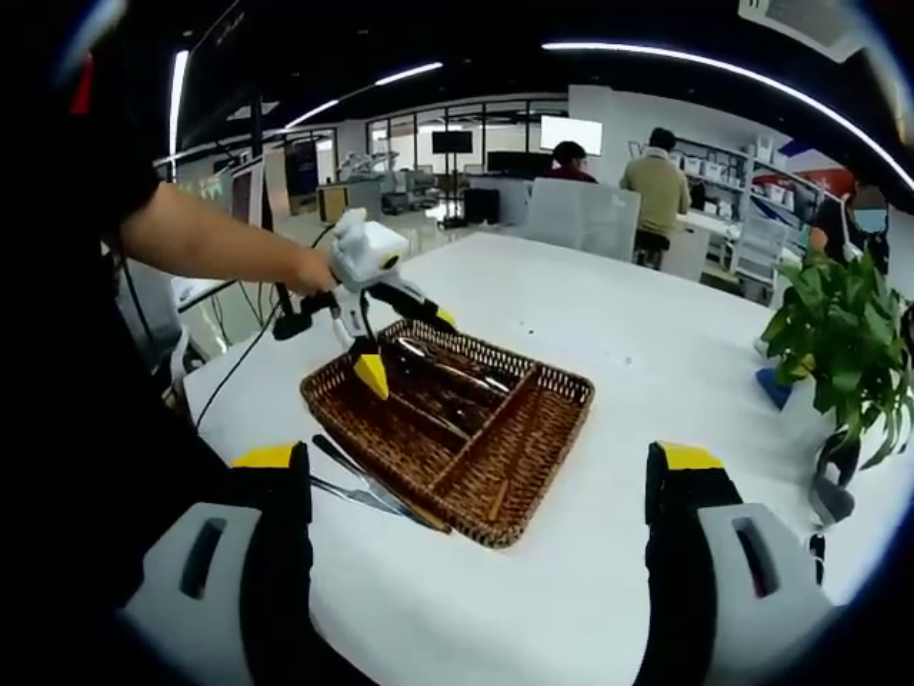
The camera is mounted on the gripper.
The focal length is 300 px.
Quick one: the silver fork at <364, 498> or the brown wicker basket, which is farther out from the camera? The brown wicker basket
